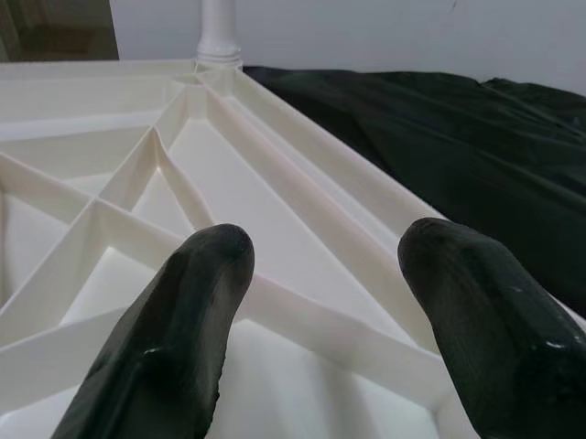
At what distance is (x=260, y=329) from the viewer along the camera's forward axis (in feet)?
0.526

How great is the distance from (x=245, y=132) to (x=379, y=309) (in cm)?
16.1

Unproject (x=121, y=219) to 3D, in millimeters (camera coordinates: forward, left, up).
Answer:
(172, 83, 0)

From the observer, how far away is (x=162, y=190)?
0.721 feet

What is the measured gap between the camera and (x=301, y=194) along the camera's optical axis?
0.223 metres

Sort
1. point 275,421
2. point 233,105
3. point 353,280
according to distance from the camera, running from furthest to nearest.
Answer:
point 233,105 → point 353,280 → point 275,421

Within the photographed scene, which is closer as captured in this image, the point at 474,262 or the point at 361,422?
the point at 474,262

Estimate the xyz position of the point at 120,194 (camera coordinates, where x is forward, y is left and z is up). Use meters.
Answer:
(0.191, 0.092, 0.013)

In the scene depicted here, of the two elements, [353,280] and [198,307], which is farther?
[353,280]

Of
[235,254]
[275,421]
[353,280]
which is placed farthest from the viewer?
[353,280]

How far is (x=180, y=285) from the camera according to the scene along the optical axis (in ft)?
0.216

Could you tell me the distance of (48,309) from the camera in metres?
0.140

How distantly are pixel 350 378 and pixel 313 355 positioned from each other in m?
0.017

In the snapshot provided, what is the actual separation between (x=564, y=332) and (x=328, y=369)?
10.9cm

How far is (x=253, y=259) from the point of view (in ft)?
0.334

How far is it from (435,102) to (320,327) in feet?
1.292

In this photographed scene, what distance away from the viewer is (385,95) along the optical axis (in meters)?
0.432

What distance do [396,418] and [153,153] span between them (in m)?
0.195

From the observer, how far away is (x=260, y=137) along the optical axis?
25.9cm

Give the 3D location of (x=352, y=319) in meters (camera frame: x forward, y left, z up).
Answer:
(0.151, -0.022, -0.041)

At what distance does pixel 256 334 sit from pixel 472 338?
0.106 m

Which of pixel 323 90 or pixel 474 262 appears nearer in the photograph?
pixel 474 262

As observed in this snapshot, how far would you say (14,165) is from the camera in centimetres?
18.6
